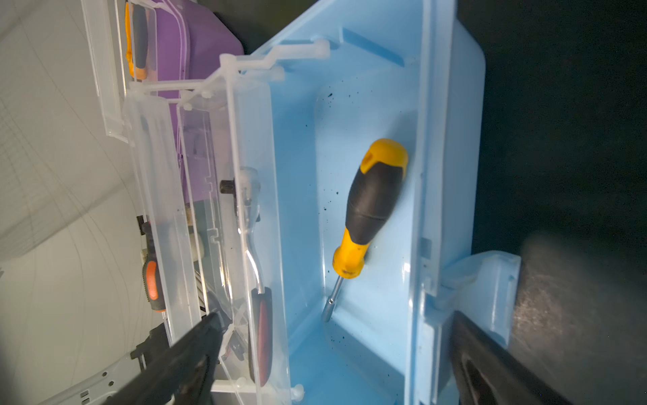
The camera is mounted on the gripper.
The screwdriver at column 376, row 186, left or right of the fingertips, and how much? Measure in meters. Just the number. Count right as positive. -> 0.031
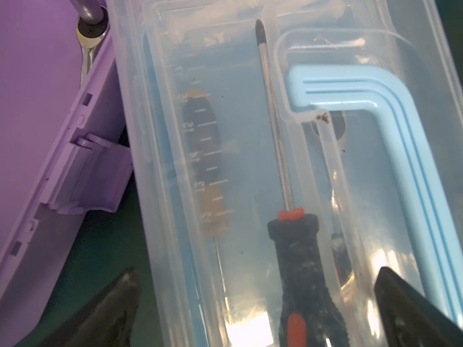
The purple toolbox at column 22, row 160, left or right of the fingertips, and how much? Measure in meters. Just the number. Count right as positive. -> -0.189
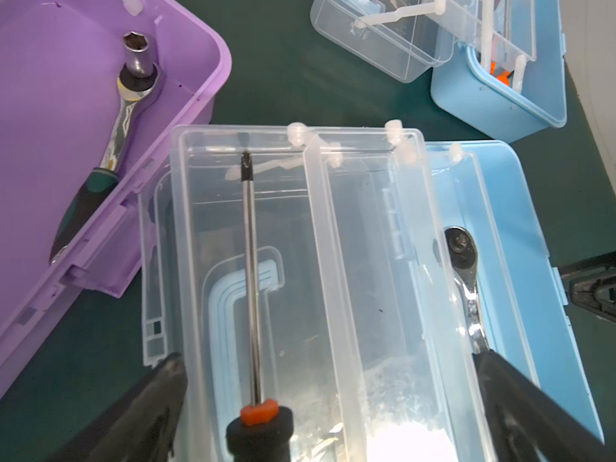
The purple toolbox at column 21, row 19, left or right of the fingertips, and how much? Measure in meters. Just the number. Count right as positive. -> -0.222
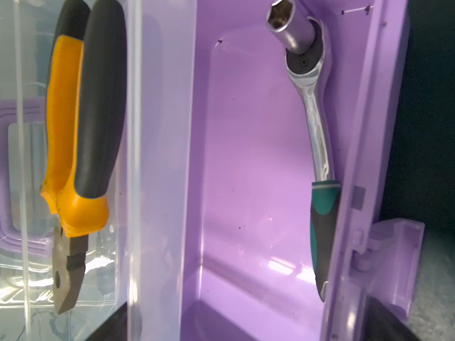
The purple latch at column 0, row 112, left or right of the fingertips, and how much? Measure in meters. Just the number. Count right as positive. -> -0.159
